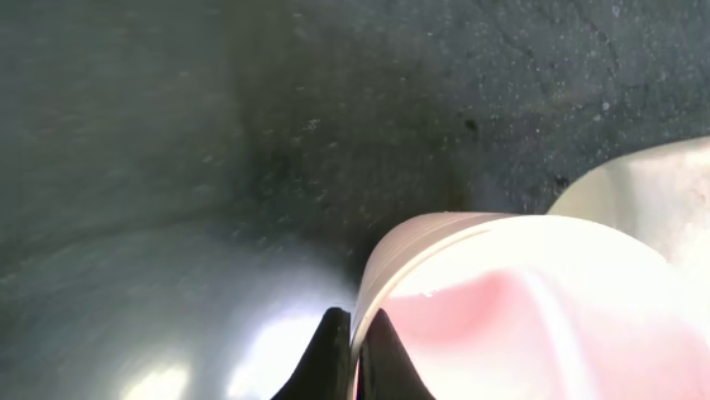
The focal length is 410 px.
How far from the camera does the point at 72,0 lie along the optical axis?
5.57 inches

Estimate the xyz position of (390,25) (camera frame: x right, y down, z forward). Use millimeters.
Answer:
(15, -74, 176)

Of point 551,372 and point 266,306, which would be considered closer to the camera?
point 551,372

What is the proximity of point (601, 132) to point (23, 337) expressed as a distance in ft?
0.872

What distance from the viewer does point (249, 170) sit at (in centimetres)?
16.1

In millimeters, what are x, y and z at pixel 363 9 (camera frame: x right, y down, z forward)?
(3, -79, 172)

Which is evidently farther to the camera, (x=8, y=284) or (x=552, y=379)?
(x=8, y=284)

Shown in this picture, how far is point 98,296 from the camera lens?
0.147 meters

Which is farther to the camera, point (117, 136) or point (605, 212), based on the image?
point (605, 212)

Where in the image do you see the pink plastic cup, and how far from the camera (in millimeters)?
(544,341), 116 millimeters

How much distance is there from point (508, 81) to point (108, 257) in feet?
0.607

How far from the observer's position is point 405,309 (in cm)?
14.0

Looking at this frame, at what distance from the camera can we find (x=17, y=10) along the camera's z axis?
13.7 centimetres

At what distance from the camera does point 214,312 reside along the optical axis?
159 millimetres

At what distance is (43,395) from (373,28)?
0.192 metres

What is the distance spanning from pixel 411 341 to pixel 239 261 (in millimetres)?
73

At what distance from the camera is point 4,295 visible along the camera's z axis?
139 mm

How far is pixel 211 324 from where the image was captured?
6.26 inches
